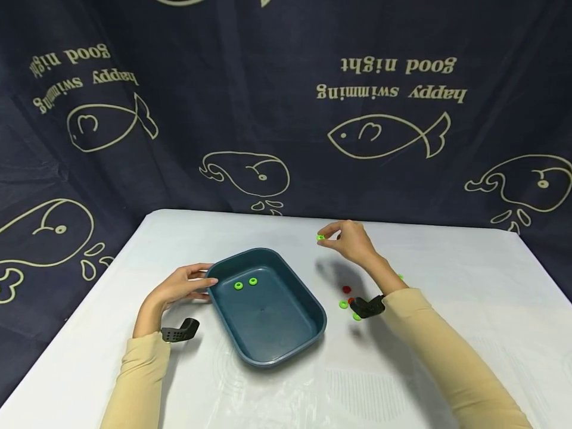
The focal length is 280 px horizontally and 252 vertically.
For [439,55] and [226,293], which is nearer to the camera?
[439,55]

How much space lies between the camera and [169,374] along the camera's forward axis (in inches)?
18.21

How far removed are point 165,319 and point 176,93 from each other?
48.5 centimetres

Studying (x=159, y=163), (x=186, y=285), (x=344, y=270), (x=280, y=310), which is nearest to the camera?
(x=186, y=285)

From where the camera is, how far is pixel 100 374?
0.445 meters

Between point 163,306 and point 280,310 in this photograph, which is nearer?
point 163,306

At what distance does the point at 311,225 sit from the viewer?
0.759 metres

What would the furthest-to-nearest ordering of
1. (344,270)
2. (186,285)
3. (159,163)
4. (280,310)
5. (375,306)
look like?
(159,163) → (344,270) → (280,310) → (186,285) → (375,306)

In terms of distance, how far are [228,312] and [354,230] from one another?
305 mm

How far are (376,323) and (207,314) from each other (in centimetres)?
32.7

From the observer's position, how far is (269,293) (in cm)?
58.2

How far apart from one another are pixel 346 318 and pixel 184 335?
0.296m

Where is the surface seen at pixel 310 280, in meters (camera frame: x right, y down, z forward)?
(0.054, 0.162, 0.614)

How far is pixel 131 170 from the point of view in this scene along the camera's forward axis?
2.268 ft

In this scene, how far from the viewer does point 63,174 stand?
19.91 inches

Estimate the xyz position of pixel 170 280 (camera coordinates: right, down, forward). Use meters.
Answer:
(-0.204, 0.130, 0.487)

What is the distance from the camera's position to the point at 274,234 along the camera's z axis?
29.01 inches

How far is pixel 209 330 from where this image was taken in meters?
0.521

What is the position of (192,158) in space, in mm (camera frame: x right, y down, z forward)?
(-220, -148, 654)

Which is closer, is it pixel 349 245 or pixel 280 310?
pixel 349 245

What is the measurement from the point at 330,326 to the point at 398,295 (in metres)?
0.183

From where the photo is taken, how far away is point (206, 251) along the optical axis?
0.692m

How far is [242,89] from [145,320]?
17.89 inches
